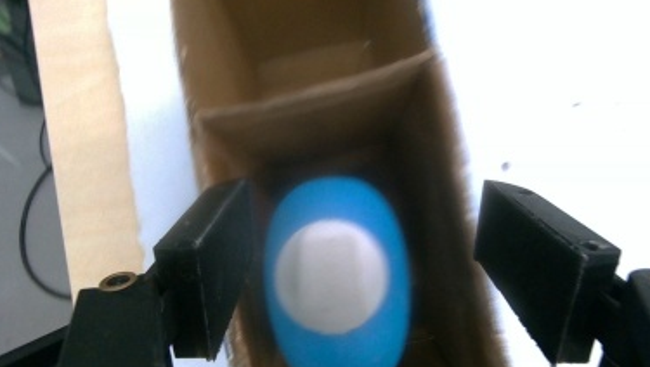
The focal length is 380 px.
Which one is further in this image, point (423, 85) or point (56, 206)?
point (56, 206)

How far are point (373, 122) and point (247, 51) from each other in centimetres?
13.2

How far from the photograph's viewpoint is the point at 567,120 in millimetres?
296

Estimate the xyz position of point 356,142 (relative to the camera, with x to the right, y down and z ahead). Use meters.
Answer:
(0.021, -0.027, 0.251)

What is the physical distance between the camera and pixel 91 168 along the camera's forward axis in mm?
331

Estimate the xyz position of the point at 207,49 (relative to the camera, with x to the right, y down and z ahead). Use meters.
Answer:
(-0.055, -0.063, 0.177)

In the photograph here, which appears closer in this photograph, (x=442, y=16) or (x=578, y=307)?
(x=578, y=307)

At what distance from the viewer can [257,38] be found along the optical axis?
0.275m

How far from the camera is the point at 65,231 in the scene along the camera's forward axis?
0.326 m

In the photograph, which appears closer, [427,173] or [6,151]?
[427,173]

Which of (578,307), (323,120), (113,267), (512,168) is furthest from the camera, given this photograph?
(113,267)

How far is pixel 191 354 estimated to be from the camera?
7.3 centimetres

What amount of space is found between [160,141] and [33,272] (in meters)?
0.947

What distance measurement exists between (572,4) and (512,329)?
267 millimetres

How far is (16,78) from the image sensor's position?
3.330ft

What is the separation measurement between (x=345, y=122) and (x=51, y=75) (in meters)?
0.316

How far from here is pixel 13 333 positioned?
0.963m

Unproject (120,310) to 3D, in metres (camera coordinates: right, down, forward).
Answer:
(-0.033, 0.021, 0.060)

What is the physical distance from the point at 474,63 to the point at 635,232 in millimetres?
180

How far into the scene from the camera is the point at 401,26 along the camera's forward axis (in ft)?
0.614

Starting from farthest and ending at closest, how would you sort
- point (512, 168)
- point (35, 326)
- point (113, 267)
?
1. point (35, 326)
2. point (113, 267)
3. point (512, 168)

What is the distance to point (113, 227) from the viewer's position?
0.323 meters
